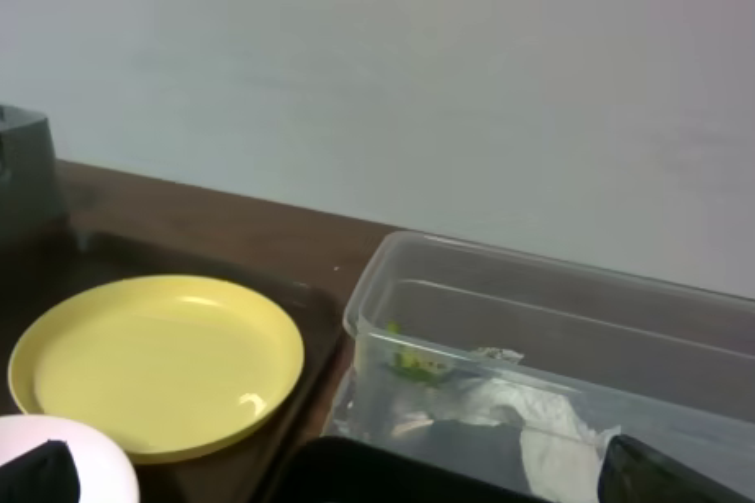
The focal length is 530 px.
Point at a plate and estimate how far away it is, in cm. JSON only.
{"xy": [159, 359], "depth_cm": 36.8}
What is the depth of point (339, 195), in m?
0.626
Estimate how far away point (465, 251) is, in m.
0.339
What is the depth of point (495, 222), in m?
0.588
